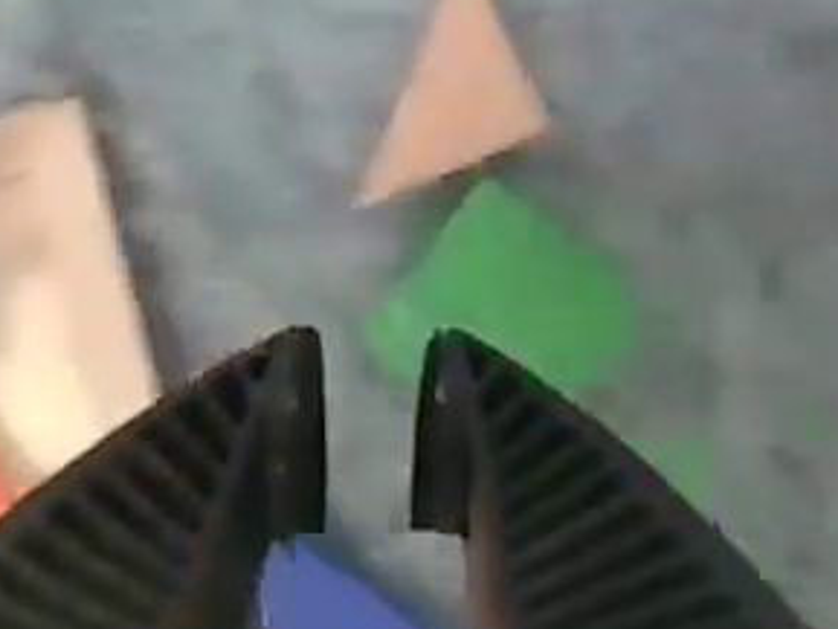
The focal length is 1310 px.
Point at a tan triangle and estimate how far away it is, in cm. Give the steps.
Position in the image: (453, 88)
Edge pixels: (408, 75), (548, 130)
Size in pixels = √((548 − 408)² + (130 − 75)²) = 150 px
Real size ≈ 2.6 cm
Depth = focal length × real size / size in pixels = 1310 × 2.6 / 150 = 22.7 cm
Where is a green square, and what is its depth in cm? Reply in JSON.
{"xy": [511, 288], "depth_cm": 22.1}
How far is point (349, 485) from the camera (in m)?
0.225
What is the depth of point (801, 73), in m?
0.242
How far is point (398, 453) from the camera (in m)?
0.227
